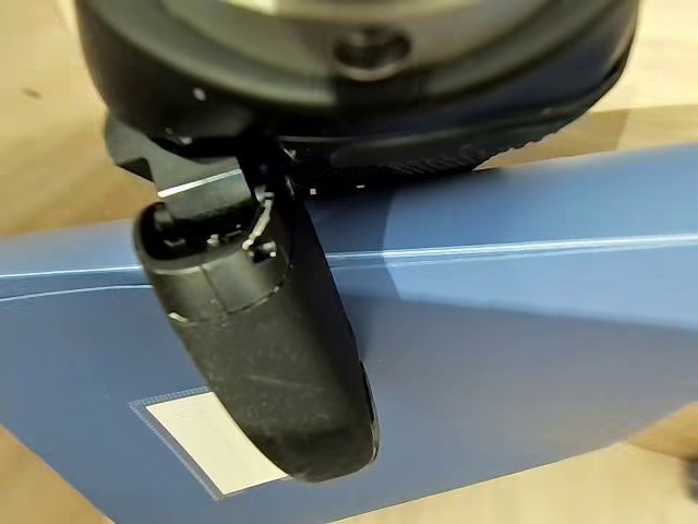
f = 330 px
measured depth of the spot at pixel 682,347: 4.0 in
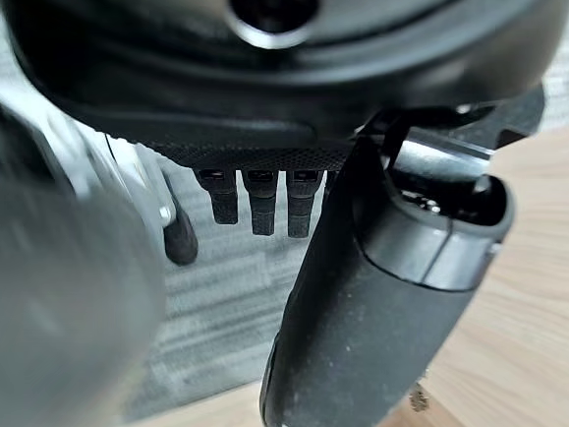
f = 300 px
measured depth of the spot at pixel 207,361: 23.0 in
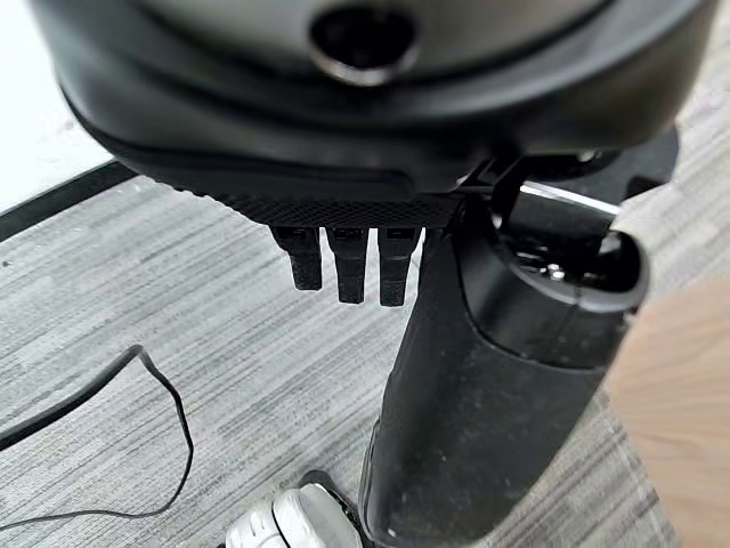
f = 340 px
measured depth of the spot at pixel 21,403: 20.0 in
